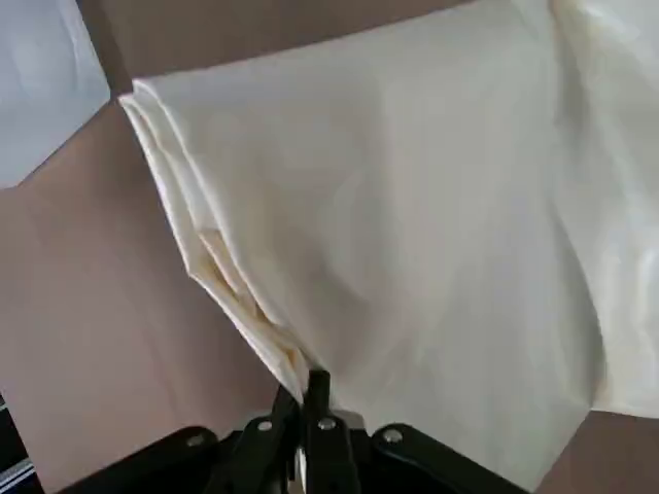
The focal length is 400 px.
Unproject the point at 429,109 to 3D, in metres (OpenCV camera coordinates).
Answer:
(0.049, -0.068, 0.195)

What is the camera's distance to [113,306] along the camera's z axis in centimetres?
51.5

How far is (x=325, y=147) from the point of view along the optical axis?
17.4 cm

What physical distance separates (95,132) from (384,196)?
394 millimetres

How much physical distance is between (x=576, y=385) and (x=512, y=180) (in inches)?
5.33

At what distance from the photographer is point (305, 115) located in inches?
6.65

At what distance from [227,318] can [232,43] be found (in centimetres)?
25.8

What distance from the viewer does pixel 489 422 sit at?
245 millimetres

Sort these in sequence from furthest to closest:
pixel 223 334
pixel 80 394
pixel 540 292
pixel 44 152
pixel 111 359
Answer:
pixel 80 394 > pixel 111 359 > pixel 44 152 > pixel 223 334 > pixel 540 292

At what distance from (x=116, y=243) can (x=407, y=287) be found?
0.405 metres

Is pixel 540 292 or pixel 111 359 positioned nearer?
pixel 540 292

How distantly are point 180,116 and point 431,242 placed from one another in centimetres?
13.5

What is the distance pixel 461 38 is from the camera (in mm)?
199

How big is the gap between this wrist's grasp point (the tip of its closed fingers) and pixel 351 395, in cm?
2.2

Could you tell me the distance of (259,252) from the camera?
14.9 cm

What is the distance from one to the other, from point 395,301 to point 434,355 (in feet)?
0.160

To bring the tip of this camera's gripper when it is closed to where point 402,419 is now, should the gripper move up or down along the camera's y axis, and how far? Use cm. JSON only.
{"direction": "down", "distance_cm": 3.2}

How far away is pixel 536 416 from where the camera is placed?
0.251m

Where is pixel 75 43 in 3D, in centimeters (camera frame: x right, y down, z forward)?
(-26.1, -21.0, 40.4)

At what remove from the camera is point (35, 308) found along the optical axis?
62.2 centimetres

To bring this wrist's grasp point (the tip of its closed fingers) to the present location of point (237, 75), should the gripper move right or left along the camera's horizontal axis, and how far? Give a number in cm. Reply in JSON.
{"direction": "left", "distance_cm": 2.9}

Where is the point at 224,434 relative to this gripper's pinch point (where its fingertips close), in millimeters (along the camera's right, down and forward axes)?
(-114, 161, 303)

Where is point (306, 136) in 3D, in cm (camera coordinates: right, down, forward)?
(-1.0, -4.8, 16.9)

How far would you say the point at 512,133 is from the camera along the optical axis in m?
0.217

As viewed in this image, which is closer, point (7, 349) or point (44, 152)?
point (44, 152)

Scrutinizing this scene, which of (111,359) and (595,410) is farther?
(111,359)

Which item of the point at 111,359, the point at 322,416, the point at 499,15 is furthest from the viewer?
the point at 111,359
